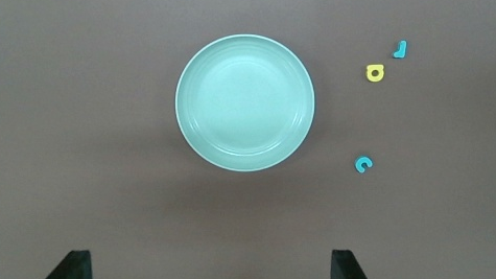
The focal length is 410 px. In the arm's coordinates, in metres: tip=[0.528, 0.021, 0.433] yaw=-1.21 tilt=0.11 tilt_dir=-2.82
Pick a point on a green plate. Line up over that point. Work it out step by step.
Green plate: pixel (245, 91)
Spot straight below the gripper: (232, 90)
Offset right in the image ≈ 0.020 m
Offset up in the image ≈ -0.002 m
Image right, in the arm's axes = (cos(yaw), sin(yaw)) = (cos(-1.21), sin(-1.21)) = (0.353, -0.936)
Image up, in the arm's axes = (-sin(yaw), cos(yaw)) = (0.936, 0.353)
Move = offset right × image right + offset up × image up = 0.020 × (0.353, -0.936) + (-0.002) × (0.936, 0.353) = (0.005, -0.019) m
Target = tip + move = (0.528, 0.021) + (0.005, -0.019) = (0.533, 0.002) m
Length of the move = √(0.005² + (-0.019)²) = 0.01965 m
Lined up already (within 0.02 m)? 0.01965 < 0.02, so yes
